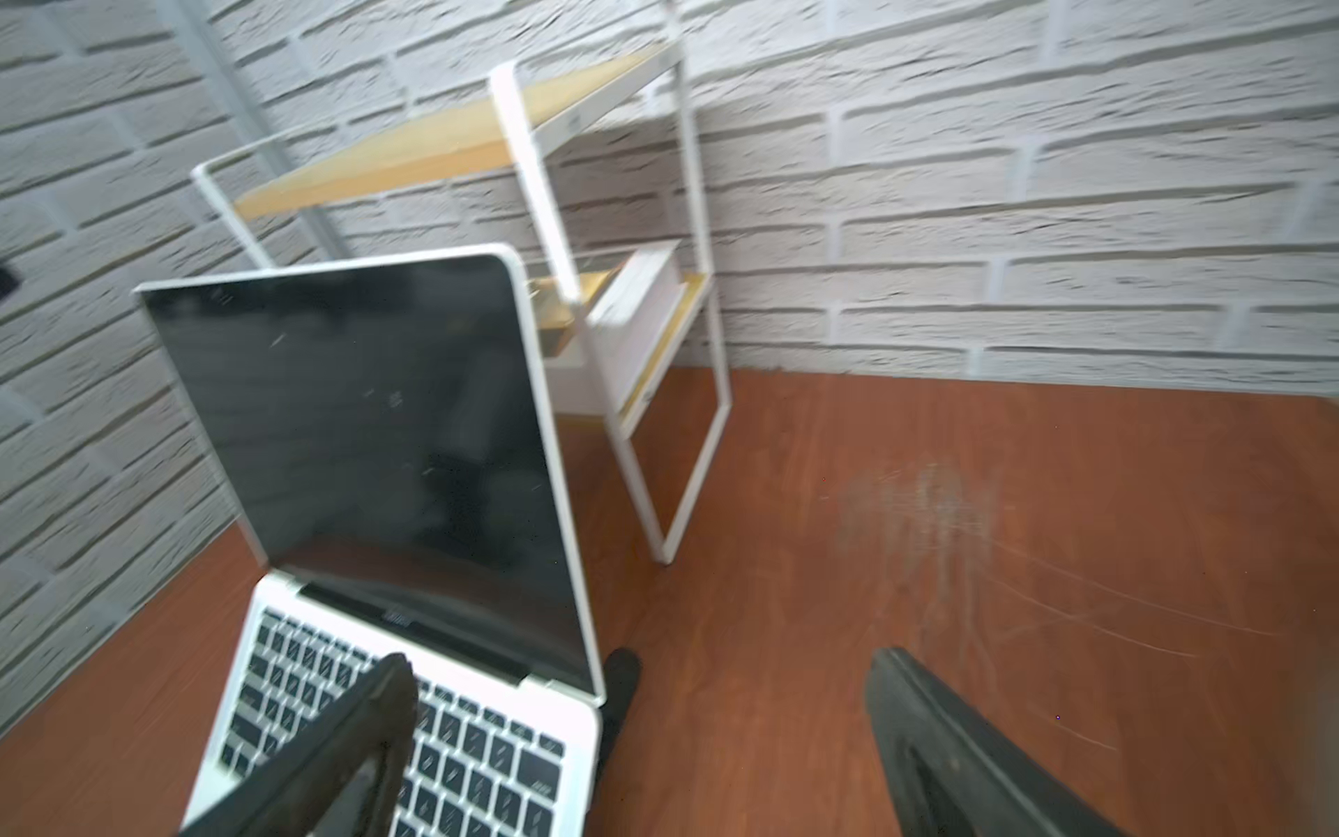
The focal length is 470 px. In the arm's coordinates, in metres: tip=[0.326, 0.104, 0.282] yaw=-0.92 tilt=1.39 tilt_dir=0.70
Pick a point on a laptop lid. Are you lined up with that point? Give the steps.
Laptop lid: pixel (360, 373)
Where the gripper would land if lowered vertically: below the picture
Error right in the picture ≈ -0.139 m
Error up in the picture ≈ 0.140 m
Picture right, in the arm's axes = (cos(yaw), sin(yaw)) = (cos(-0.92), sin(-0.92)) = (0.606, -0.796)
Picture up, in the arm's axes = (-sin(yaw), cos(yaw)) = (0.796, 0.606)
Move = error right × picture right + error up × picture up = -0.139 × (0.606, -0.796) + 0.140 × (0.796, 0.606) = (0.027, 0.195) m
Target = tip + move = (0.326, 0.104) + (0.027, 0.195) = (0.353, 0.299) m
Distance to move = √(0.027² + 0.195²) = 0.197 m
Lined up (within 0.02 m)? 0.197 ≥ 0.02, so no
